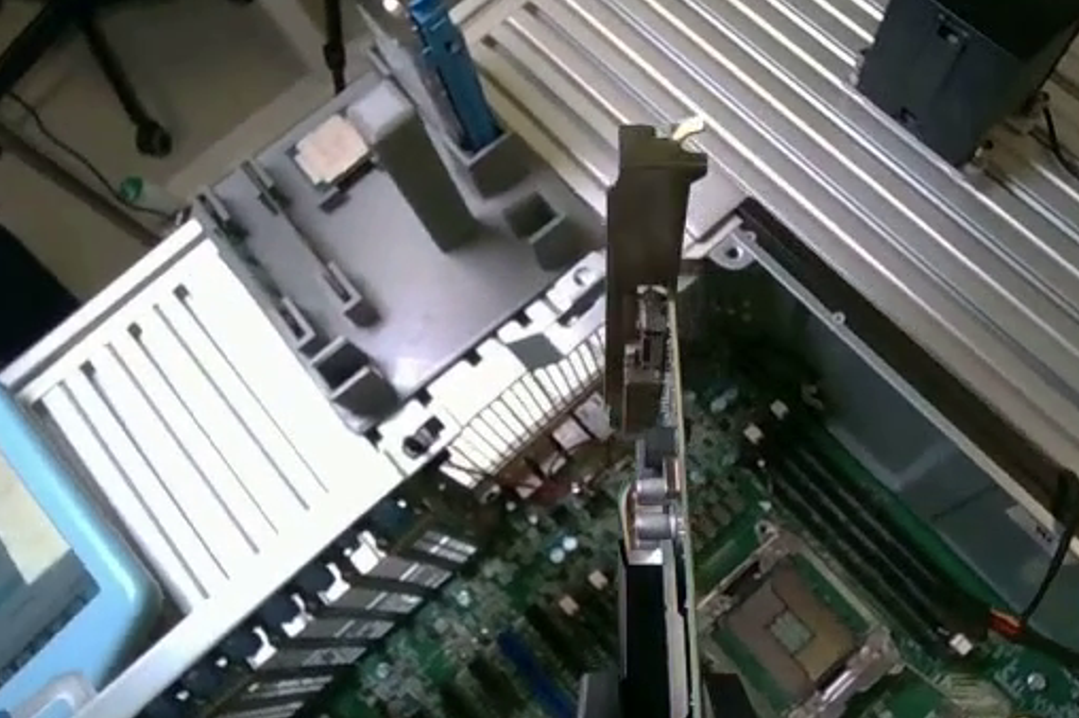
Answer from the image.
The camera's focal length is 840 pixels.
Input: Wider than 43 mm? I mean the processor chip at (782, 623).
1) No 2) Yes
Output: 2
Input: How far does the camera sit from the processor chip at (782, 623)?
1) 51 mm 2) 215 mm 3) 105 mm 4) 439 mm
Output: 4
